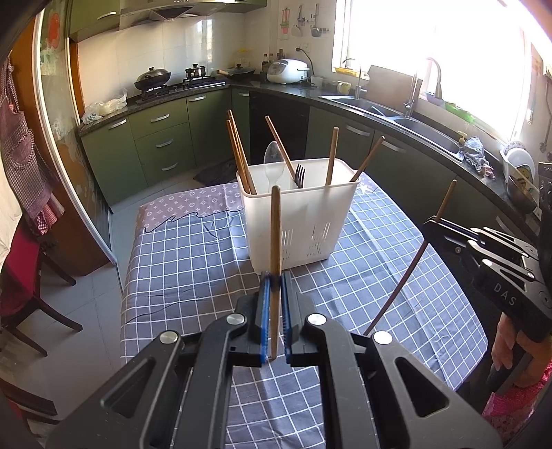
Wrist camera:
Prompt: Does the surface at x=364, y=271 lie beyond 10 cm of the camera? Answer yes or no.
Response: Yes.

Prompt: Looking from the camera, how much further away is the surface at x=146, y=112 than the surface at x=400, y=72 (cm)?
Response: 24.4 cm.

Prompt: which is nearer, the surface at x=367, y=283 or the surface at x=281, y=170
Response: The surface at x=281, y=170.

